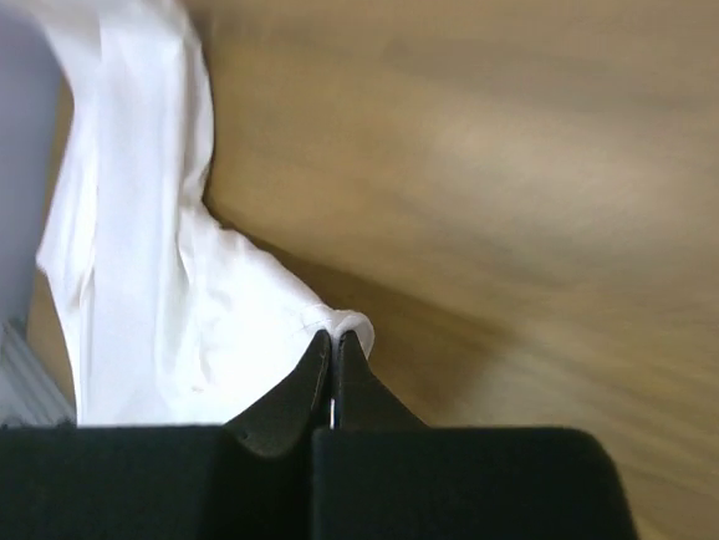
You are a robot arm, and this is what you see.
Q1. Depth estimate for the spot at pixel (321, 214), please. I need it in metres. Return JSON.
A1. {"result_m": 0.284}

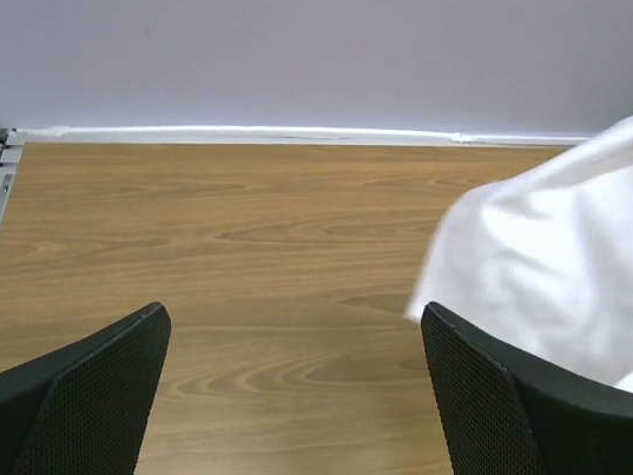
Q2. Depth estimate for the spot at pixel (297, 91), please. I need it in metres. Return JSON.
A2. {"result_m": 0.587}

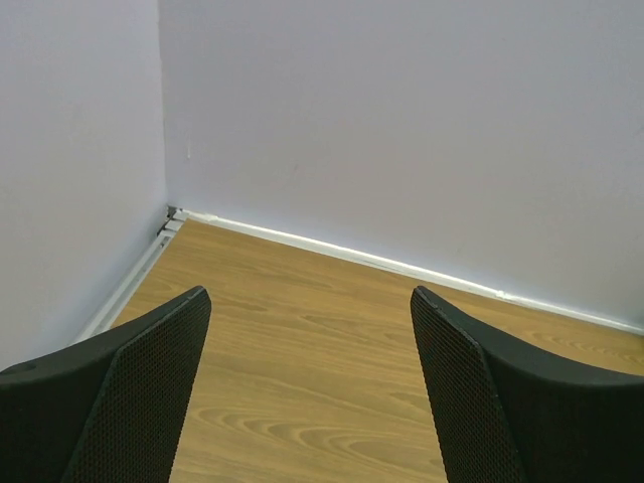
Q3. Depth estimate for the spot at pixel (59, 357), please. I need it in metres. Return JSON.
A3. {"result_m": 0.082}

